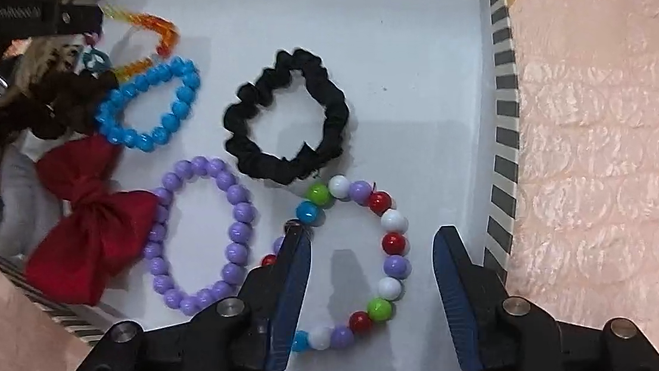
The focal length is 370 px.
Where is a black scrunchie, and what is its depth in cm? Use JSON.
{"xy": [254, 163], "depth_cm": 15.5}
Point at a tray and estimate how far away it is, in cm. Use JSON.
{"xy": [407, 25], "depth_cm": 19.2}
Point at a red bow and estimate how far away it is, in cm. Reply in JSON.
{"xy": [102, 235], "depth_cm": 13.6}
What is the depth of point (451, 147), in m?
0.162
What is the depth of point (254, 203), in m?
0.159
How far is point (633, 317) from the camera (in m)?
0.123
